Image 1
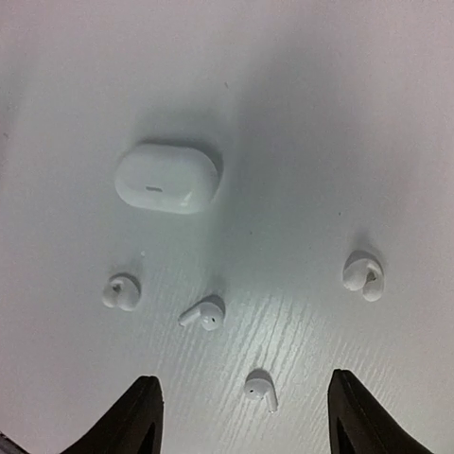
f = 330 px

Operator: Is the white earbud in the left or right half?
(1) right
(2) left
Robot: 1
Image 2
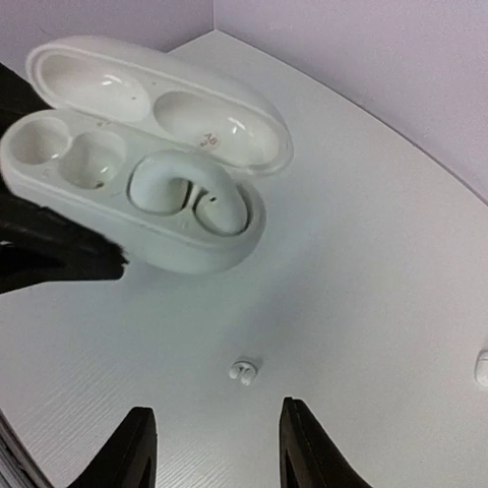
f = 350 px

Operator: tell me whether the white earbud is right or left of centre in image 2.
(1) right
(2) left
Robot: 2
